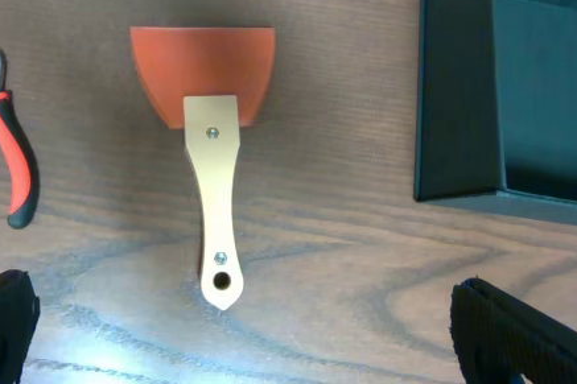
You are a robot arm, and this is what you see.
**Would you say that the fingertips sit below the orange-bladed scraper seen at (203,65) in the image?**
yes

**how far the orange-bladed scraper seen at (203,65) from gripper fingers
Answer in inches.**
8

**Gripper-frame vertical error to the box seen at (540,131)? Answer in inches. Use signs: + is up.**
-2

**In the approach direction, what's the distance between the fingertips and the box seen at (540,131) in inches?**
9

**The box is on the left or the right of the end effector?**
right

